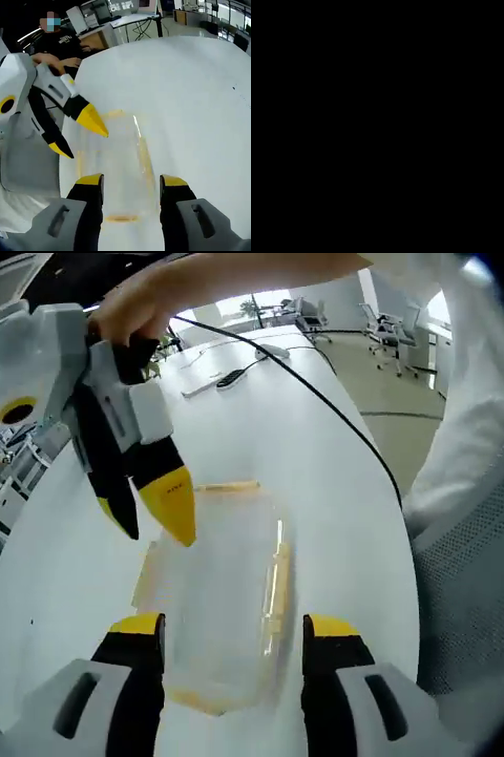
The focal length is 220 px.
The depth at the white table located at 61,568 is 29.3 cm.
The image puts pixel 192,333 at a depth of 252.3 cm.
From the camera's viewpoint, the closer of pixel 152,610 and pixel 167,691 is pixel 167,691.
Of pixel 285,565 and pixel 165,546, the camera is closer to pixel 285,565.
In this image, the depth of pixel 174,675 is roughly 16.4 cm.
A straight line from pixel 174,675 to pixel 192,333 would be 372.4 cm long.
Relative to the camera, pixel 335,473 sits at a depth of 27.3 cm.
Between pixel 167,691 and the white table located at 61,568, the distance is 31.9 cm.
